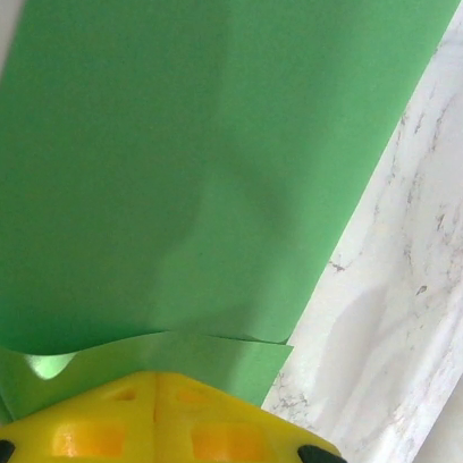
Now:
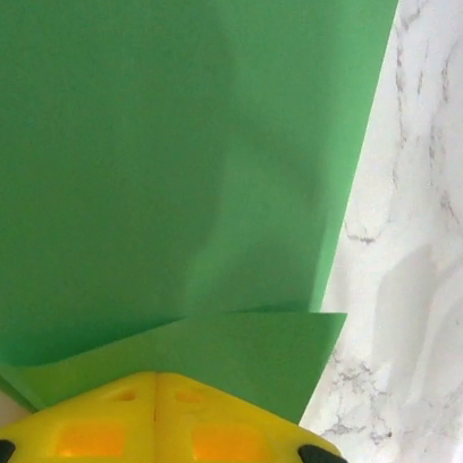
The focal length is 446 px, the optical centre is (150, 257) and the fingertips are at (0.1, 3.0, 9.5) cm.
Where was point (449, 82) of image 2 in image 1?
[440, 132]
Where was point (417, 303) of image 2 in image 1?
[361, 343]
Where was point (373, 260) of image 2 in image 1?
[339, 288]
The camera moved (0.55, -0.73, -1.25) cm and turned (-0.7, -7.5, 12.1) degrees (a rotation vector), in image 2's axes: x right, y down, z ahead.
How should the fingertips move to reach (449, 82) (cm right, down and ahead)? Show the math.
Match in image 1: (440, 132)
Lens distortion: small
With the camera's turn undone = (440, 132) rotated by (0.7, 7.5, -12.1) degrees = (494, 43)
Disparity in x = 494 − 449 = 45 px
Pixels from centre = 494 − 150 = 344 px
Depth = (focal length × move right − pixels from centre × move ahead) / disparity = (446 × 0.55 − 344 × (-1.25)) / 45 = (245.3 − (-430)) / 45 = 675.3 / 45 = 15.0 cm
Right of the camera ≈ 10.2 cm
Down from the camera ≈ -6.0 cm
From the fingertips = (right, down, depth) − fingertips = (10.2, -6.0, 15.0) − (0.1, 3.0, 9.5) = (10.1, -9.0, 5.5) cm
Would closing now pinch that exact spot? no
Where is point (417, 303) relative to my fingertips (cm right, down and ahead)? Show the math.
Match in image 1: (361, 343)
Lens distortion: small
With the camera's turn undone = (361, 343) rotated by (0.7, 7.5, -12.1) degrees = (451, 288)
Disparity in x = 451 − 417 = 34 px
Pixels from centre = 451 − 150 = 301 px
Depth = (focal length × move right − pixels from centre × move ahead) / disparity = (446 × 0.55 − 301 × (-1.25)) / 34 = (245.3 − (-376.25)) / 34 = 621.55 / 34 = 18.3 cm
Right of the camera = (x − centre x) × depth / focal length = (417 − 150) × 18.3 / 446 = 11.0 cm
Down from the camera = (y − centre y) × depth / focal length = (303 − 257) × 18.3 / 446 = 1.9 cm
From the fingertips = (right, down, depth) − fingertips = (11.0, 1.9, 18.3) − (0.1, 3.0, 9.5) = (10.9, -1.1, 8.8) cm
Would closing now pinch that exact spot? no
